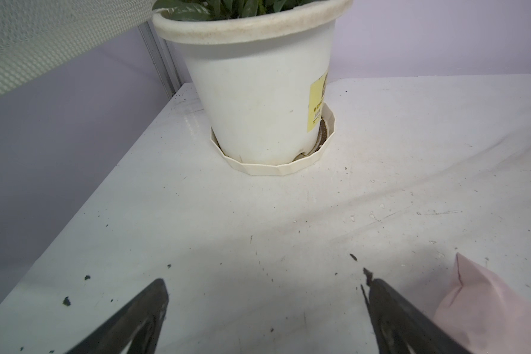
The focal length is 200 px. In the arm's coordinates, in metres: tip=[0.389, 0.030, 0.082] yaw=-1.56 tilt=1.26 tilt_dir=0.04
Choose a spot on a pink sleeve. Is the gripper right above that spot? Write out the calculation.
Pink sleeve: pixel (485, 306)
Spot straight below the gripper: (280, 325)
Offset right in the picture ≈ 0.111 m
Offset up in the picture ≈ -0.001 m
Picture right, in the arm's axes = (cos(yaw), sin(yaw)) = (cos(-1.56), sin(-1.56)) = (0.011, -1.000)
Picture up, in the arm's axes = (-sin(yaw), cos(yaw)) = (1.000, 0.011)
Move = offset right × picture right + offset up × picture up = 0.111 × (0.011, -1.000) + (-0.001) × (1.000, 0.011) = (0.000, -0.111) m
New position = tip + move = (0.389, 0.030) + (0.000, -0.111) = (0.389, -0.081) m
Length of the move = √(0.000² + (-0.111)²) = 0.111 m
Lined up (within 0.02 m)? 0.111 ≥ 0.02, so no
